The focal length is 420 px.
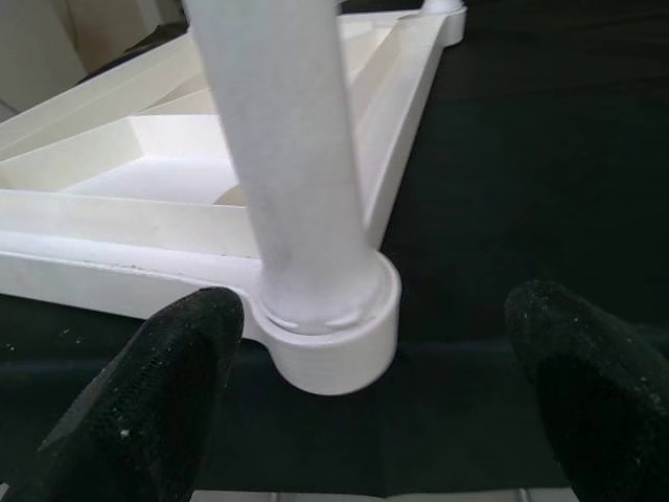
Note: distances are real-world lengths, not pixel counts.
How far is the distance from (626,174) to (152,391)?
0.288m

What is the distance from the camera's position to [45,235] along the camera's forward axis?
0.677 ft

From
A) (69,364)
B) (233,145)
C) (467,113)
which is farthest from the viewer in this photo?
(467,113)

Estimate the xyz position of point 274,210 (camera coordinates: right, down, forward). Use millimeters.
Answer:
(-15, -10, 109)

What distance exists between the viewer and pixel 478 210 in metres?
0.242

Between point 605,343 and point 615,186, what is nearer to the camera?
point 605,343

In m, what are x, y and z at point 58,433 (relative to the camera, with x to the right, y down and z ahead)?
(-0.038, 0.025, 0.057)

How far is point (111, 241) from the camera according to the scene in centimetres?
19.5

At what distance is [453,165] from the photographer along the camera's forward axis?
28.6cm

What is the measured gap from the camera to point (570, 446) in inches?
2.94

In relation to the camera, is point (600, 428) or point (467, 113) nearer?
point (600, 428)

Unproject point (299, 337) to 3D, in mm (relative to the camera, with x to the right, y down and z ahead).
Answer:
(-11, 27, 132)

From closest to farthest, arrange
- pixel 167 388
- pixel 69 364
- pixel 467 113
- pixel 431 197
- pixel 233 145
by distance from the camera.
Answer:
pixel 167 388 < pixel 233 145 < pixel 69 364 < pixel 431 197 < pixel 467 113

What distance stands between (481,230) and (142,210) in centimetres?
16.7

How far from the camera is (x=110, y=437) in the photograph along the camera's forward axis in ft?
0.187

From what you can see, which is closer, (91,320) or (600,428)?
(600,428)

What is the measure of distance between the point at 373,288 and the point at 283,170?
0.053 meters

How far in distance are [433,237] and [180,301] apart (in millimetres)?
162

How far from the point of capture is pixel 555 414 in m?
0.079

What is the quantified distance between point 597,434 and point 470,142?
0.905 feet

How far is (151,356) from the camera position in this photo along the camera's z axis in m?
0.067

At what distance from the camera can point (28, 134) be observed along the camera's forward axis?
12.80 inches
